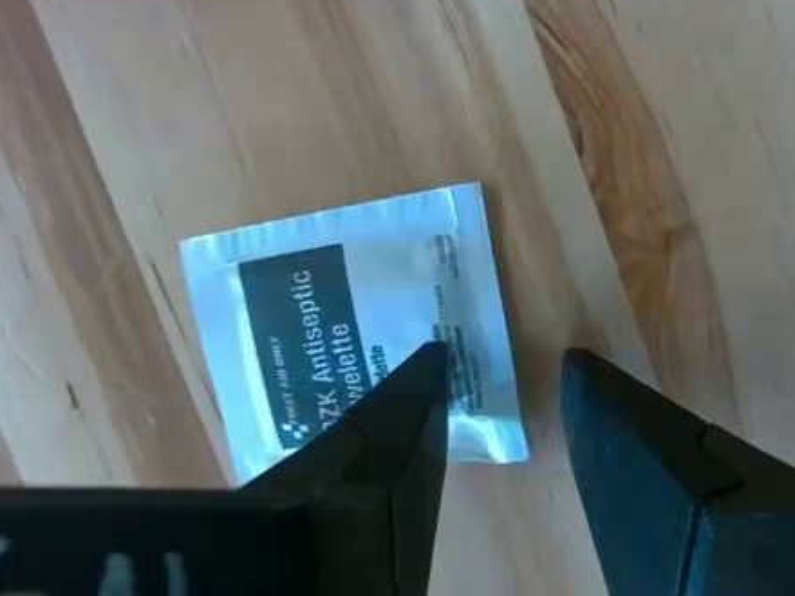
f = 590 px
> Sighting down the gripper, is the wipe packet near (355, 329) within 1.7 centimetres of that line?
no
